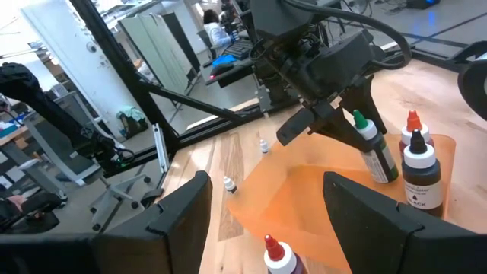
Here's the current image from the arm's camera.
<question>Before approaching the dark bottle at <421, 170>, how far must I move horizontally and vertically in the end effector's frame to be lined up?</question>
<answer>It's 17.5 centimeters to the right and 6.5 centimeters down in the gripper's frame.</answer>
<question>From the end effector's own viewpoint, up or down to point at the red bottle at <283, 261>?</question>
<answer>Direction: down.</answer>
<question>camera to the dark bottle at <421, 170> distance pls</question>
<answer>Estimated at 25.6 centimeters.</answer>
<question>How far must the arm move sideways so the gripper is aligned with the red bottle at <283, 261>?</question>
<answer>2.4 centimeters to the right, approximately.</answer>
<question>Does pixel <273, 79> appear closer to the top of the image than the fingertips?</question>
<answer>Yes.</answer>
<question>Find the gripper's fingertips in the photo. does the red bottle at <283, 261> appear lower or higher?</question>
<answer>In the photo, the red bottle at <283, 261> appears lower than the gripper's fingertips.</answer>
